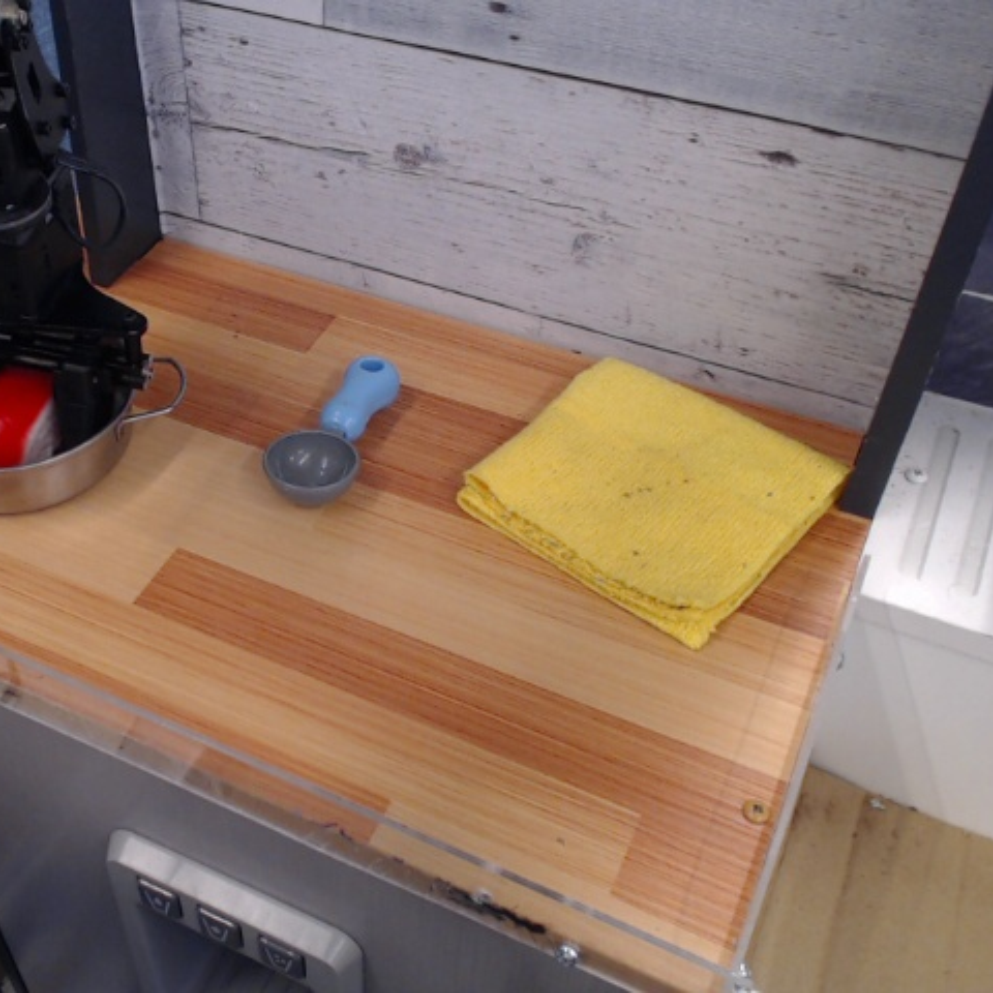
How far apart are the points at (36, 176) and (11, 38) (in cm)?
6.4
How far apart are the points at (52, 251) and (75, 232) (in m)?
0.021
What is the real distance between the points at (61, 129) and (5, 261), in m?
0.050
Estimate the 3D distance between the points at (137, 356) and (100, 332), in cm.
1.9
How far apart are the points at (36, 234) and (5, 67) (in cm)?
7.0
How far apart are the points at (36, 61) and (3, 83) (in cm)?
2.5
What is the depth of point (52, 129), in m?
0.425
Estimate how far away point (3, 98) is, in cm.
41.4
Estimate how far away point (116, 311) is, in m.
0.465
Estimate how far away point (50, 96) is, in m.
0.420
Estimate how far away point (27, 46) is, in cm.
39.1
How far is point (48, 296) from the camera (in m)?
0.465
